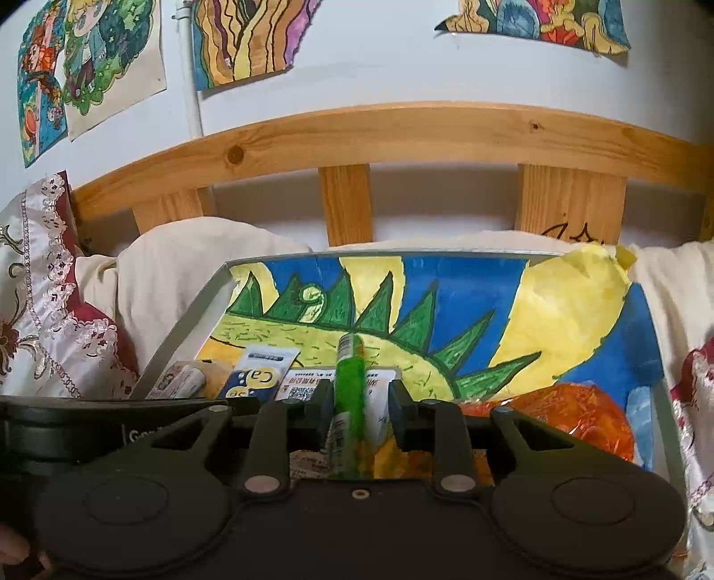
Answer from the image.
* **the point at (537, 365) z distance from camera (cm):** 19.3
* **farther item, the point at (277, 454) vs the point at (174, 372):** point at (174, 372)
* **the point at (525, 385) distance to camera (cm):** 18.5
* **measured depth of the point at (247, 191) (cm):** 33.0
* **the point at (303, 428) observed depth (cm):** 9.1
* **the point at (218, 183) depth (from camera) (cm):** 30.8
* **the point at (218, 183) to the point at (247, 191) dist (cm):** 3.5
